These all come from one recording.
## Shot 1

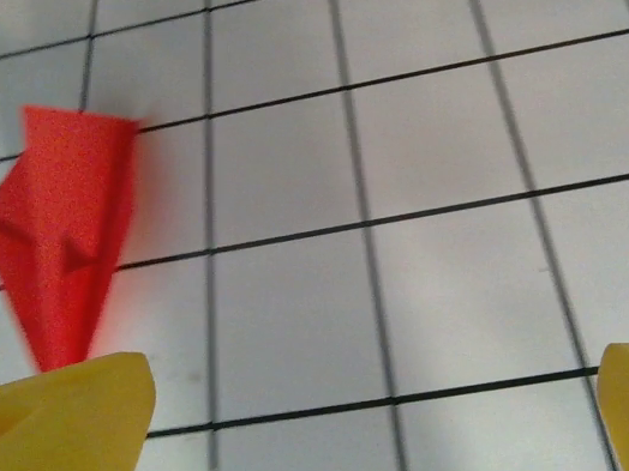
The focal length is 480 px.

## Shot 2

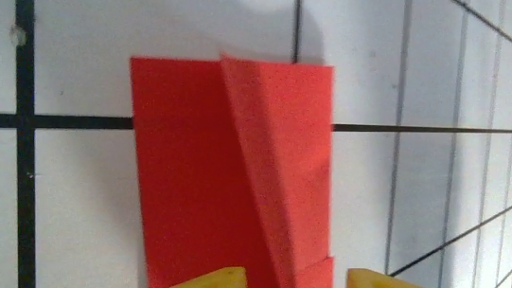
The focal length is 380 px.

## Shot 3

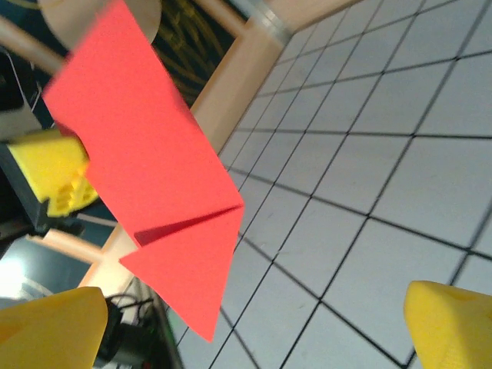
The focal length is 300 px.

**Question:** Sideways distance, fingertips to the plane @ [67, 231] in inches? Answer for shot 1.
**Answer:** left: 7.1

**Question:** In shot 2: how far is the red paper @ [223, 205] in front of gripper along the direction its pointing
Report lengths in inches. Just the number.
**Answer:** 2.0

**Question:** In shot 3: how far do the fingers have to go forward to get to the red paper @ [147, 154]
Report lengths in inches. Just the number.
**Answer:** 3.0

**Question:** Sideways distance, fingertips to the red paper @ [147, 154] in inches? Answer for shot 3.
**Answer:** left: 2.0

